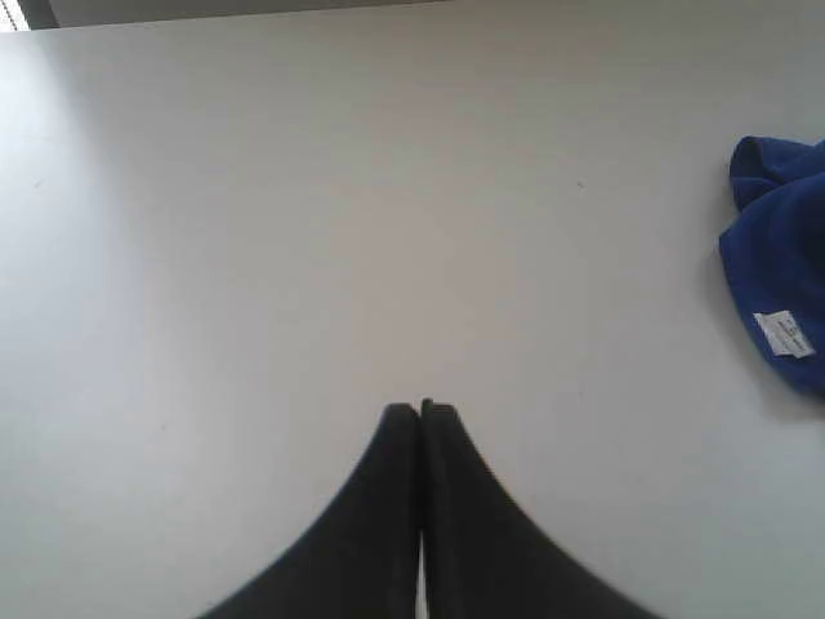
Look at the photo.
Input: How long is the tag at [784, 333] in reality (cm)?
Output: about 2.5 centimeters
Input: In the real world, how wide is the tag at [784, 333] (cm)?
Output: about 1.6 centimeters
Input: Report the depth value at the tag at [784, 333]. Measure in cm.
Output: about 29.2 centimeters
